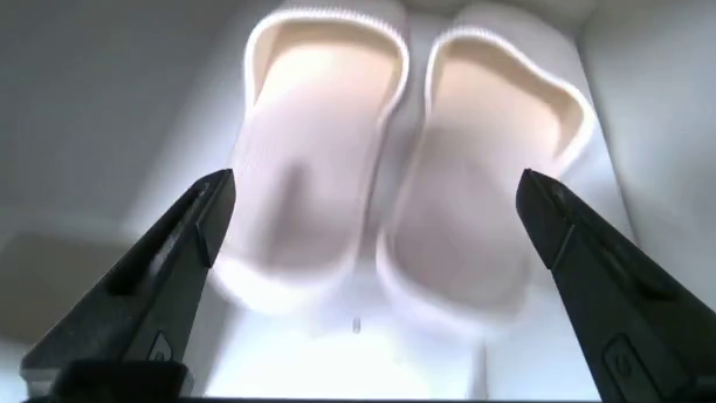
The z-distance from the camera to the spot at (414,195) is 202 millimetres.
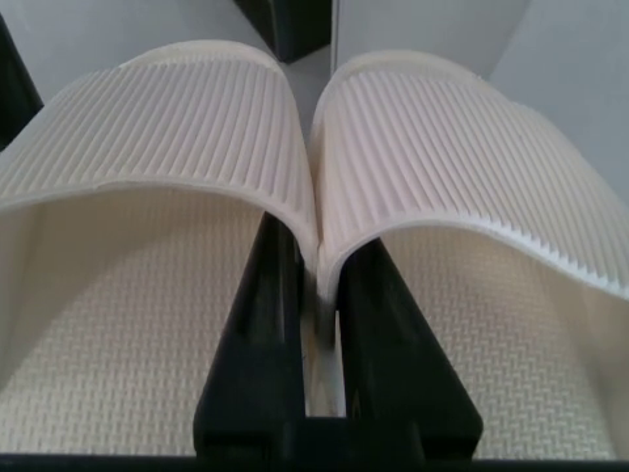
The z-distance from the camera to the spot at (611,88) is 439 millimetres.
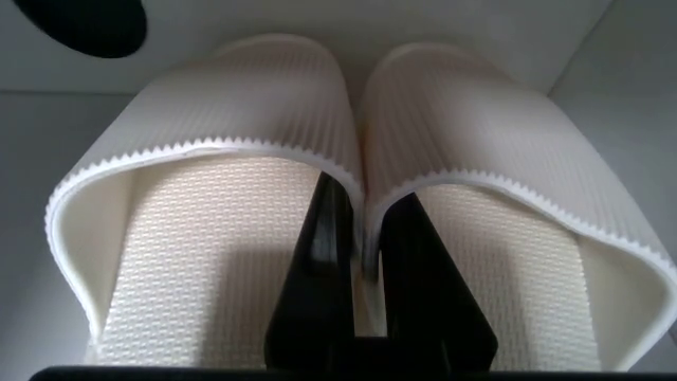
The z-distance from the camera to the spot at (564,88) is 208 millimetres.
